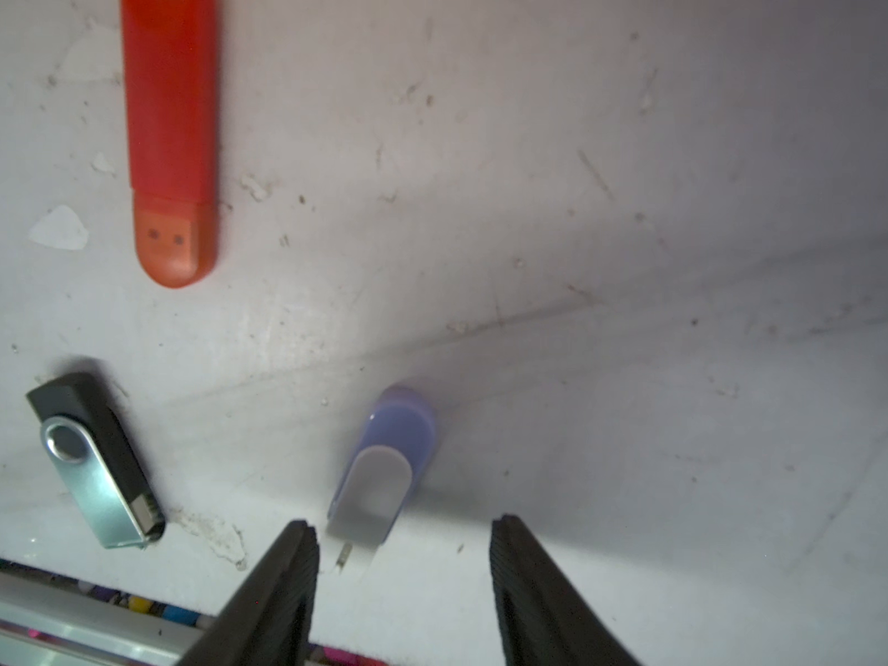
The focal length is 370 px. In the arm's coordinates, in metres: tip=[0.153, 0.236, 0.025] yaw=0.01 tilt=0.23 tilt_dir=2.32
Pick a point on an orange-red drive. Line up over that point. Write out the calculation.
Orange-red drive: pixel (168, 29)
Spot straight below the gripper: (411, 497)
Gap right in the image ≈ -0.049 m
Gap up in the image ≈ 0.107 m
Image right, in the arm's axes = (cos(yaw), sin(yaw)) = (cos(0.01), sin(0.01)) = (1.000, 0.010)
Image up, in the arm's axes = (-sin(yaw), cos(yaw)) = (-0.010, 1.000)
Move = gap right × image right + gap up × image up = -0.049 × (1.000, 0.010) + 0.107 × (-0.010, 1.000) = (-0.050, 0.107) m
Goal = tip + move = (0.153, 0.236) + (-0.050, 0.107) = (0.103, 0.343) m
Distance to move = √((-0.050)² + 0.107²) = 0.118 m
Lined up to begin with (within 0.02 m)? 0.118 ≥ 0.02, so no
